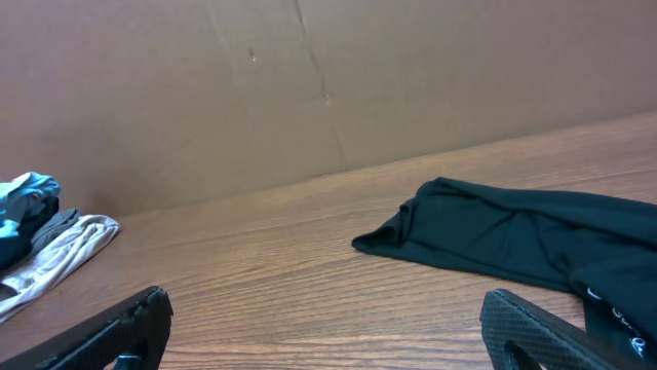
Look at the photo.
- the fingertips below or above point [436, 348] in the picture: Above.
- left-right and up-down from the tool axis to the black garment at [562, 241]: 21.9 centimetres right, then 10.5 centimetres down.
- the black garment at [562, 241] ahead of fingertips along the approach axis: 18.8 centimetres.
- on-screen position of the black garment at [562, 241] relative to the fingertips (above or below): Above.
